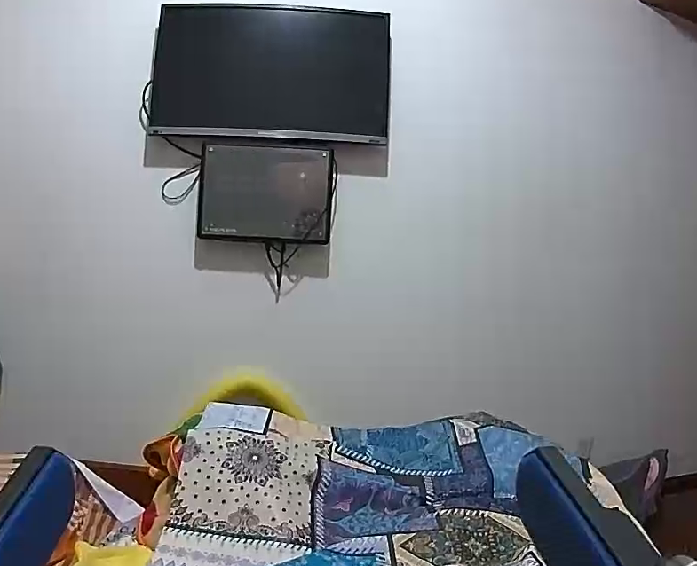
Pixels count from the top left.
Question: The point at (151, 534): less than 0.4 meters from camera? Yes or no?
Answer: no

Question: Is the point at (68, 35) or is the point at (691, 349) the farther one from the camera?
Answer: the point at (691, 349)

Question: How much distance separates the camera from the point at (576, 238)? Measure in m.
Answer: 1.82 meters

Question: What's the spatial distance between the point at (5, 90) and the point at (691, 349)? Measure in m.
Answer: 2.79 meters

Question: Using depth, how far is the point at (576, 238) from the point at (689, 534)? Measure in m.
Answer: 1.26 meters

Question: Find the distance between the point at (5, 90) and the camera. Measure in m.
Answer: 1.52 meters

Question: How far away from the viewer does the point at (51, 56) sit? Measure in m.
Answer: 1.54 meters

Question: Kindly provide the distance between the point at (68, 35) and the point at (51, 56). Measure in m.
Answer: 0.10 meters

